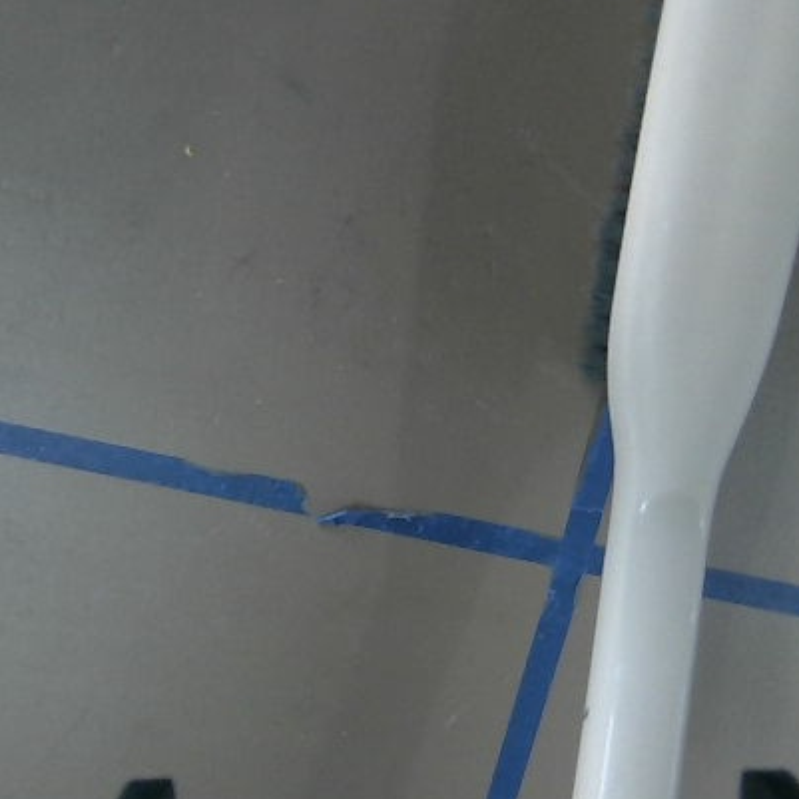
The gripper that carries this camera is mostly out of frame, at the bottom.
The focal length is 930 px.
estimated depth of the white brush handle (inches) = 7.7
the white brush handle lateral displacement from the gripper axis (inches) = 2.5 right
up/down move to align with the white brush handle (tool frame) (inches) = 5.5 up
